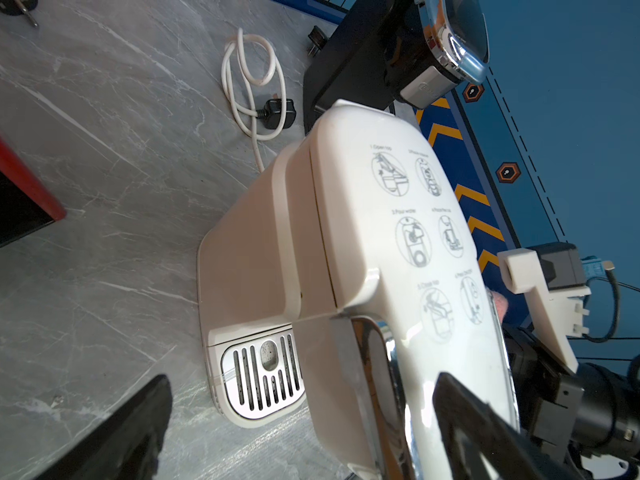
Query: Distance from camera: which is greater, the spot at (272,203) or the spot at (200,89)?
Result: That's the spot at (200,89).
Query: How far back from the spot at (354,309) is the spot at (527,219) along the optical axis?
Result: I'd say 499 mm.
Query: The spot at (200,89) to the spot at (534,416), how far?
Result: ~471 mm
Query: What distance is the spot at (45,339) from the camera at?
Result: It's 209 mm away.
Query: How distant is the spot at (527,219) from the spot at (354,309)?
Result: 668 mm or so.
Query: i need the depth for the spot at (60,397)
Result: The spot at (60,397) sits about 206 mm away.
Query: How far into the scene is the spot at (534,416), counting from the camera?
Result: That's 212 mm.
